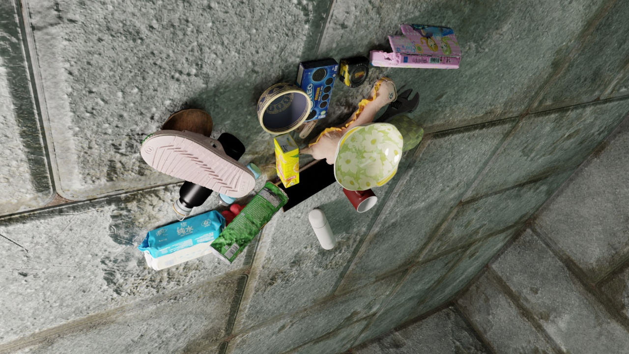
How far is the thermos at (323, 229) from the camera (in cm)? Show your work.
Opposite edges: (313, 209), (331, 249)
True span parallel to the image plane ≈ 14.1 cm
Span in the image = √((331 − 313)² + (249 − 209)²) = 44 px
Focal length ≈ 450 px
Distance from the camera = focal length × true span ÷ span in the image = 450 × 14.1 ÷ 44 = 144.2 cm
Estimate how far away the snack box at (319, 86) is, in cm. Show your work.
Opposite edges: (319, 59), (308, 121)
True span parallel to the image plane ≈ 13.6 cm
Span in the image = √((319 − 308)² + (121 − 59)²) = 63 px
Distance from the camera = focal length × true span ÷ span in the image = 450 × 13.6 ÷ 63 = 97.1 cm
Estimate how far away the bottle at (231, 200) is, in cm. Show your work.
Opposite edges: (220, 204), (257, 166)
True span parallel to the image plane ≈ 12.7 cm
Span in the image = √((257 − 220)² + (204 − 166)²) = 53 px
Distance from the camera = focal length × true span ÷ span in the image = 450 × 12.7 ÷ 53 = 107.8 cm
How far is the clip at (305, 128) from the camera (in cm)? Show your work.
Opposite edges: (317, 119), (299, 137)
True span parallel to the image plane ≈ 5.8 cm
Span in the image = √((317 − 299)² + (137 − 119)²) = 25 px
Distance from the camera = focal length × true span ÷ span in the image = 450 × 5.8 ÷ 25 = 104.4 cm
